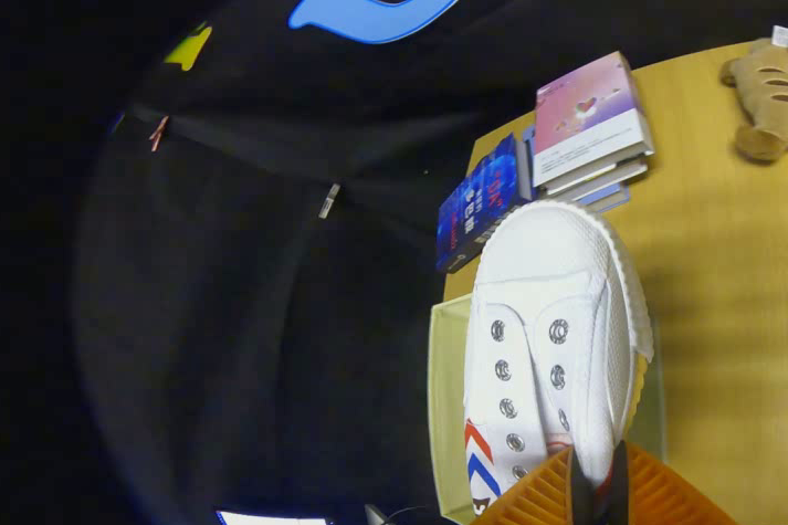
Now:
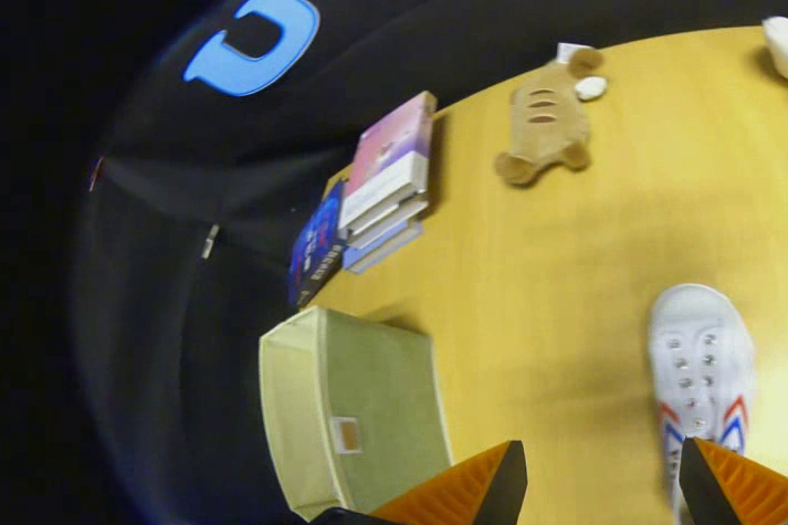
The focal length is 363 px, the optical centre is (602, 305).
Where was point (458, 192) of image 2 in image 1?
[673, 161]
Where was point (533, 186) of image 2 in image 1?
[773, 164]
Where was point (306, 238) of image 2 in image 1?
[464, 198]
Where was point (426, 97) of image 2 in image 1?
[619, 58]
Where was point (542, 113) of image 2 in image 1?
[784, 91]
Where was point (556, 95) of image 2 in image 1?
out of view
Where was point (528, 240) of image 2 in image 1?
[778, 219]
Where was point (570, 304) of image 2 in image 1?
out of view
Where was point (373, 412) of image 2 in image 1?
hidden
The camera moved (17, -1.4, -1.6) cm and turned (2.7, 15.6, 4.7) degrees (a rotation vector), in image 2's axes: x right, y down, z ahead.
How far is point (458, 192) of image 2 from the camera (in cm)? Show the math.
Same point in image 1: (673, 161)
Lens distortion: too large to triangulate
Estimated depth ≈ 48.9 cm
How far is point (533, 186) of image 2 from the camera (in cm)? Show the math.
Same point in image 1: (773, 164)
Lens distortion: too large to triangulate
Estimated depth ≈ 44.1 cm
